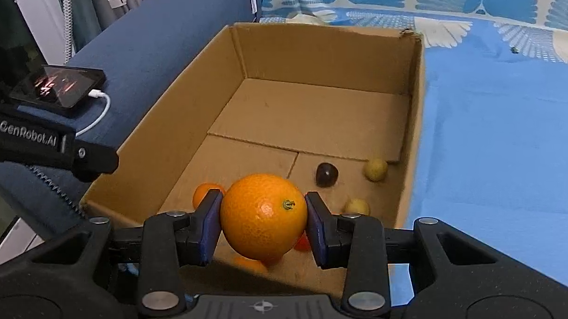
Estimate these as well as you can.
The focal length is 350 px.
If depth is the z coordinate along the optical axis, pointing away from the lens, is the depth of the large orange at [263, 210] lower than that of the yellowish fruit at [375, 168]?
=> yes
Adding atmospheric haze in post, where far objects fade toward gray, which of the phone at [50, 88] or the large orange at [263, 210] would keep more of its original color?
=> the large orange
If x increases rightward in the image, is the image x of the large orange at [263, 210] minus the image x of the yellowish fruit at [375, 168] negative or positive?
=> negative
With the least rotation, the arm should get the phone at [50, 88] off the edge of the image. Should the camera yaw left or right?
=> right
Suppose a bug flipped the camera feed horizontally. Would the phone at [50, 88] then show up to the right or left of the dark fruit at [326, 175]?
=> right
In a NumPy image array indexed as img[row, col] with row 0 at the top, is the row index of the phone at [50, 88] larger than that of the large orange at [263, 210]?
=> no
